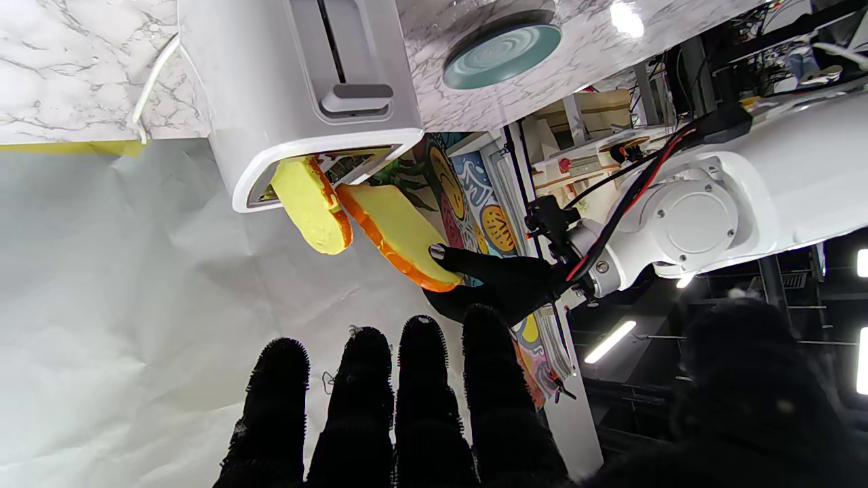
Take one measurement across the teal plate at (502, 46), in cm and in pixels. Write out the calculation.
Physical size ~ 17.8 cm
Edges: (444, 79), (560, 33)
Size in the image = sqrt((560 - 444)**2 + (79 - 33)**2) = 125 px
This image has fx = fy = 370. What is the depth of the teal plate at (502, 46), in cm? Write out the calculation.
Depth = focal length * physical size / size in the image = 370 * 17.8 / 125 = 52.7 cm
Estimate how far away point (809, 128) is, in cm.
28.1
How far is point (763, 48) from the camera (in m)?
0.812
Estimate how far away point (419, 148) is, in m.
1.316
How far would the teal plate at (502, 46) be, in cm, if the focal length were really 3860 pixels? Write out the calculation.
Depth = focal length * physical size / size in the image = 3860 * 17.8 / 125 = 549.7 cm
